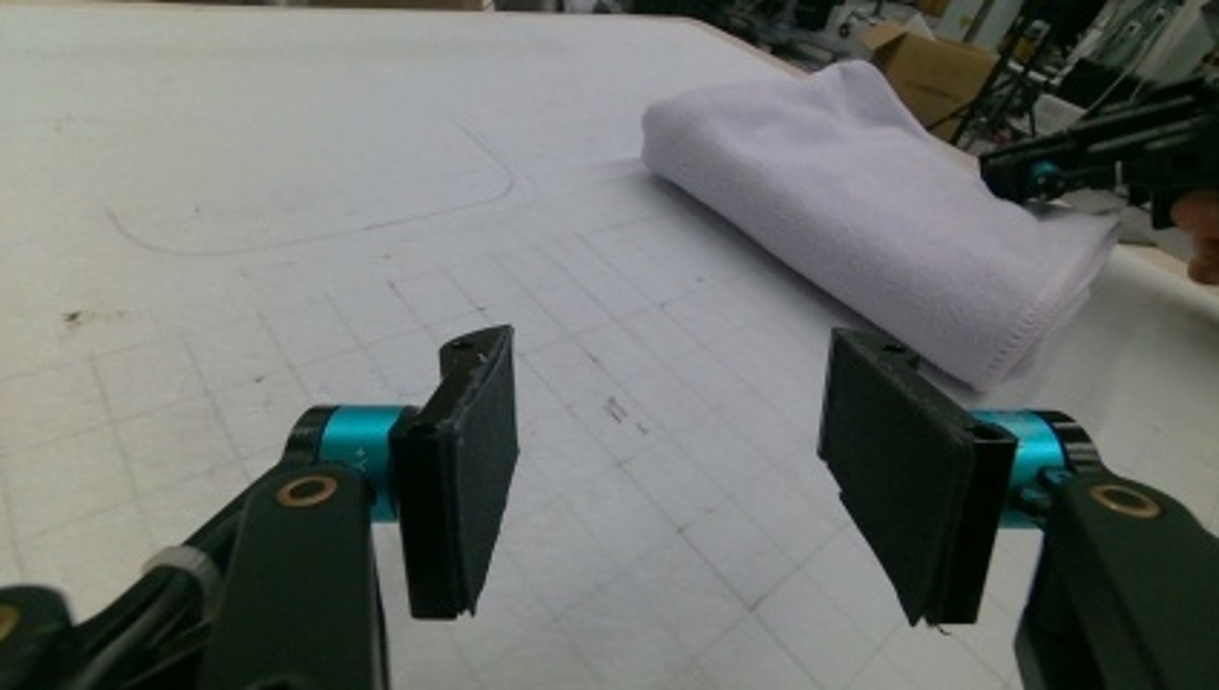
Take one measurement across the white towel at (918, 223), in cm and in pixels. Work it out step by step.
Actual span ≈ 17.2 cm
Edge pixels: (702, 89), (1063, 314)
Span in pixels = √((1063 - 702)² + (314 - 89)²) = 425 px
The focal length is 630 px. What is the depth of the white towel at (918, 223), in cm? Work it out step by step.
Distance from the camera = focal length × actual span / span in pixels = 630 × 17.2 / 425 = 25.5 cm
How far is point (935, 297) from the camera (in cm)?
21.9
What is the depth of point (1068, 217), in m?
0.291
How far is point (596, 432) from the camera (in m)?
0.176
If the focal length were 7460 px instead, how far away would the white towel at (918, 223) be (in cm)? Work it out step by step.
Distance from the camera = focal length × actual span / span in pixels = 7460 × 17.2 / 425 = 301.9 cm
